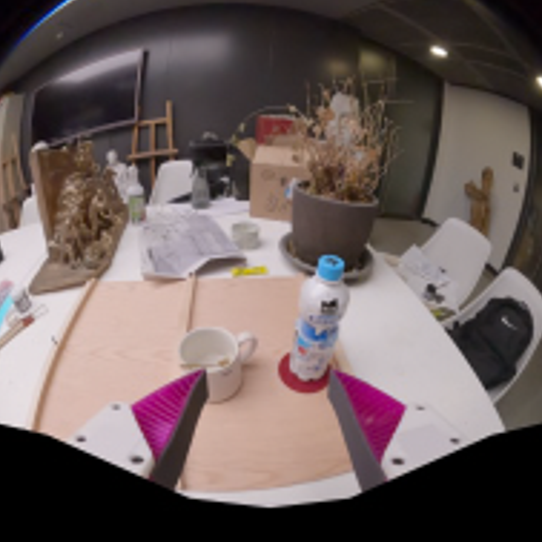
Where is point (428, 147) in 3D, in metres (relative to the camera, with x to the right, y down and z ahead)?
(2.461, -1.960, 2.969)

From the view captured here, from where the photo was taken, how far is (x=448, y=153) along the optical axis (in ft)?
9.360

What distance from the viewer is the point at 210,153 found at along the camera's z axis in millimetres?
2182

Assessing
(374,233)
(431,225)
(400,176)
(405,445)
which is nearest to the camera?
(405,445)

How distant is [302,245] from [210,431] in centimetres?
48.4

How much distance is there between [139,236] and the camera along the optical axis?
2.493ft

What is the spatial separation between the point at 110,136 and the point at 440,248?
9.695 feet

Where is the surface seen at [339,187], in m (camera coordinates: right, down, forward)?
(0.168, -0.204, 0.574)

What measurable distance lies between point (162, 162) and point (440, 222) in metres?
4.092

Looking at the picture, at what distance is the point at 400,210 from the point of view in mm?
3489

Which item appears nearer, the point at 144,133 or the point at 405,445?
the point at 405,445

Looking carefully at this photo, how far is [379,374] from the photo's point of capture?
1.284ft

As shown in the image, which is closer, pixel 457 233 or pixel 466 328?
pixel 466 328

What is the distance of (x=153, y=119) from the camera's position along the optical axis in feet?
6.288

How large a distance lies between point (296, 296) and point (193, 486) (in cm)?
43.8

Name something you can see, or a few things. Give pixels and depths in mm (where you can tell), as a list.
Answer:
- white mug (213, 359): 381 mm
- red coaster (302, 385): 365 mm
- water bottle (319, 319)

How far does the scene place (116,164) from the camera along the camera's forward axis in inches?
71.11

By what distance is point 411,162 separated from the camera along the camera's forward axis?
3055mm
